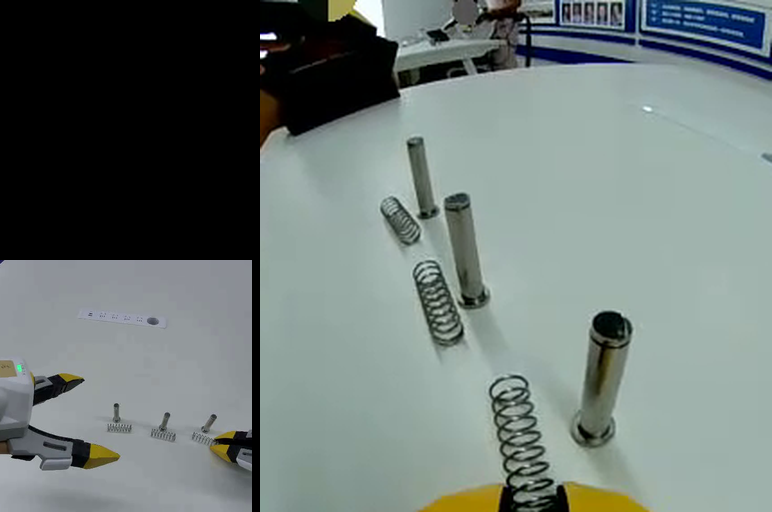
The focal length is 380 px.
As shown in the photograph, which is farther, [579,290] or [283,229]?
[283,229]

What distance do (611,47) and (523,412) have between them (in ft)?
11.06

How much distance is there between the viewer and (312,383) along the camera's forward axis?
152 mm

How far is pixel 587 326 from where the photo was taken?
6.81 inches

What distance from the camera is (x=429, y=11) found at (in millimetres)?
3877

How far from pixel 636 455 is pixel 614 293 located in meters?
0.09

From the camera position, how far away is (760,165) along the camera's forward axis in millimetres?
345

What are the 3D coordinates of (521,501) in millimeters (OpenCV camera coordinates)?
(1, 81, 106)

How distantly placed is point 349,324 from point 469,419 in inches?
3.51

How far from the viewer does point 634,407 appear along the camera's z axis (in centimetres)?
13.5

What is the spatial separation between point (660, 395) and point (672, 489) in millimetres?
41

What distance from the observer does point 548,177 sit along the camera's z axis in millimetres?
309

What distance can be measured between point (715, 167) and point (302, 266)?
366 millimetres

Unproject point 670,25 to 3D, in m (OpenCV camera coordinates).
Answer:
(1.052, -1.687, 2.183)

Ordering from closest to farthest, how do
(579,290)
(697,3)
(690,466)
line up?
1. (690,466)
2. (579,290)
3. (697,3)

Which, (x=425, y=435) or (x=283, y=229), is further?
(x=283, y=229)

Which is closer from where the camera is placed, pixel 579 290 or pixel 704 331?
pixel 704 331

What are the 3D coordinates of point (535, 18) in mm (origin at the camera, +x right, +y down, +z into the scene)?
(183, -2700, 3675)

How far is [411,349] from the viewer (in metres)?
0.17

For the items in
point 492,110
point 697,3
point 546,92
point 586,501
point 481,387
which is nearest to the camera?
point 586,501

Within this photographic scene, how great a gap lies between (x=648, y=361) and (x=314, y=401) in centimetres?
15.1

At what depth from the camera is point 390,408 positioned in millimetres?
141

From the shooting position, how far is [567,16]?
3164 millimetres
